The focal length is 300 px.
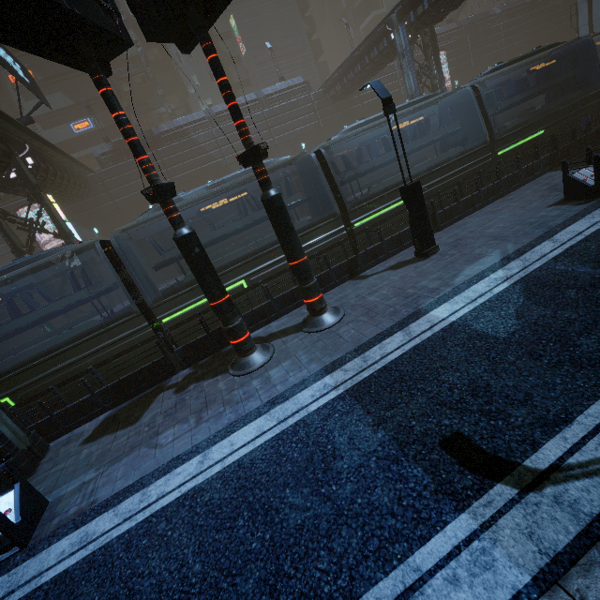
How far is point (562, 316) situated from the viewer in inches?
214

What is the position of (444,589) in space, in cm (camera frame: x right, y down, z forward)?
(140, 279, 289)

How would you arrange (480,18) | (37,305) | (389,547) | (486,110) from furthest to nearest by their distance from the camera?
(480,18) → (486,110) → (37,305) → (389,547)

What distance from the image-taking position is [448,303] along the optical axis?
7.27 meters

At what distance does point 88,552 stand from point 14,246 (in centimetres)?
1924

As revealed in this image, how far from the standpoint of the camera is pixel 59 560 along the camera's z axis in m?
4.98

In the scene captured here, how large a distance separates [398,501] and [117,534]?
4.64 meters

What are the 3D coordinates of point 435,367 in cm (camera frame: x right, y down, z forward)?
(251, 124, 555)

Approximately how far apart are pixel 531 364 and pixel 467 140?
550 inches

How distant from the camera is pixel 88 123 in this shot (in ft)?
115

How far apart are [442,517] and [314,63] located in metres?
54.5

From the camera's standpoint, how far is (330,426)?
527 cm

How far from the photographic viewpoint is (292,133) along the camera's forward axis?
34.0 metres

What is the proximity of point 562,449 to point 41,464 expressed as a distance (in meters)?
11.2

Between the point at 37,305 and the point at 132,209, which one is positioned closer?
the point at 37,305

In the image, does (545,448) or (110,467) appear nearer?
(545,448)

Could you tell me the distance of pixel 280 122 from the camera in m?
33.3

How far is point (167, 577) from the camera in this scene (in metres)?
4.04

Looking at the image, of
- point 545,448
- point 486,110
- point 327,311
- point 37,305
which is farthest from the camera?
point 486,110

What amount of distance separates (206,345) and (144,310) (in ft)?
9.68

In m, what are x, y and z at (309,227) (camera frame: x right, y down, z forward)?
(0.48, -3.51, 14.49)

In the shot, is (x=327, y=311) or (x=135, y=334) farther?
(x=135, y=334)

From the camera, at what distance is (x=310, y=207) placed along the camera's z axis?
1412cm
